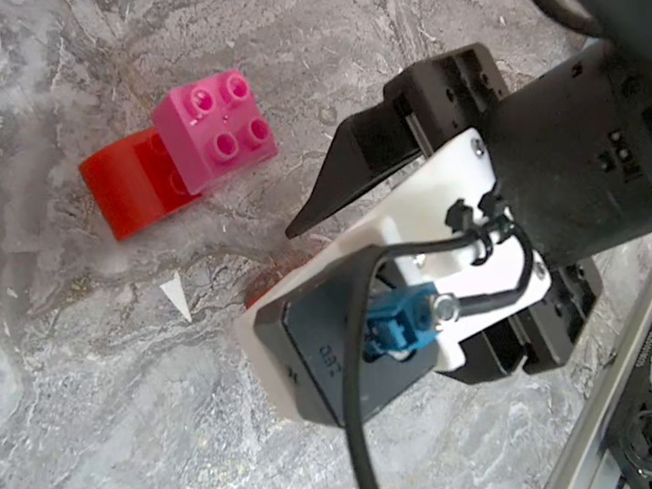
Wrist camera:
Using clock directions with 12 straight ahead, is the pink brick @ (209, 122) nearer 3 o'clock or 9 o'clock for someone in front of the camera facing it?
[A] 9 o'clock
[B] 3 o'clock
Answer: [B]
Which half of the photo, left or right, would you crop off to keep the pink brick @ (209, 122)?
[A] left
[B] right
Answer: [B]
